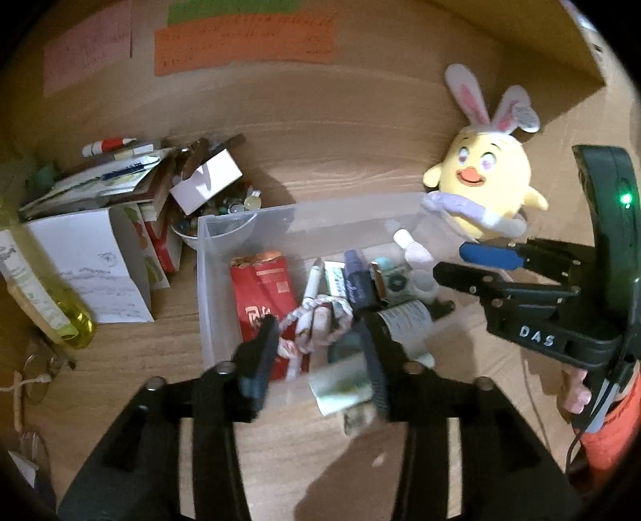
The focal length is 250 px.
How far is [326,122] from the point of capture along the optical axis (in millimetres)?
286

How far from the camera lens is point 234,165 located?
222 millimetres

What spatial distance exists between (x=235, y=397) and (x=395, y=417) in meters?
0.053

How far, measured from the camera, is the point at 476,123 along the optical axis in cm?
29.2

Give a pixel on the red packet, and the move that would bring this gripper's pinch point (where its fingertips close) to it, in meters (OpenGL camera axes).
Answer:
(261,289), offset (-0.053, 0.007, -0.088)

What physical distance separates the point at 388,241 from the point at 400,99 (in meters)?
0.208

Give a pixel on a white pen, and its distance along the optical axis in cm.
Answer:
(313,281), 23.5 cm

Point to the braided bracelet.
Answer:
[317, 325]

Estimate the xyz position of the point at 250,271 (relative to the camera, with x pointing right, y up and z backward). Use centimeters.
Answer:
(-6.5, -1.1, -22.6)

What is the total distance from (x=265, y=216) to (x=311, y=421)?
183 millimetres

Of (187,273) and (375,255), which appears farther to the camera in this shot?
(375,255)

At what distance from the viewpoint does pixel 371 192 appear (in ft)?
1.267

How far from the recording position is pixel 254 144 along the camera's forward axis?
0.911ft

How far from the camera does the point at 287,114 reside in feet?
0.866

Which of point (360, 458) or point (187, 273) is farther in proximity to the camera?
point (187, 273)

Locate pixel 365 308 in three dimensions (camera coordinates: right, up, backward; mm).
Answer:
(40, -43, -209)

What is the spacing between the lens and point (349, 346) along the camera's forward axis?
0.191 meters

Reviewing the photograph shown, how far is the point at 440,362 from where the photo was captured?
0.202 meters

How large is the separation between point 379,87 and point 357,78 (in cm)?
3.5

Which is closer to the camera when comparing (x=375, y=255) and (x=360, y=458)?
(x=360, y=458)
